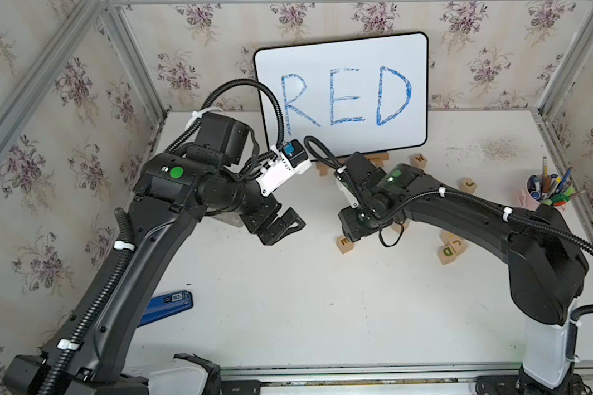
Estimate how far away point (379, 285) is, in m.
0.898
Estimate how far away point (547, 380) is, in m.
0.626
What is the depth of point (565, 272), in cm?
50.7
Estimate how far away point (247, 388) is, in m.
0.761
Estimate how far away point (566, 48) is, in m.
1.118
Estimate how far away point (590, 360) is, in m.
0.800
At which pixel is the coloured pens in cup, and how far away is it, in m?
(549, 190), 0.928 m
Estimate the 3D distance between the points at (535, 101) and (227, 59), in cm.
92.9
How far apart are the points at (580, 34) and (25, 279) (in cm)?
136.1
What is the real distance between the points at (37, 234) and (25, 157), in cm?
15.0
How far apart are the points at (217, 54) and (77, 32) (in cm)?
34.7
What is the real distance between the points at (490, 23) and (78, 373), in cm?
107.5
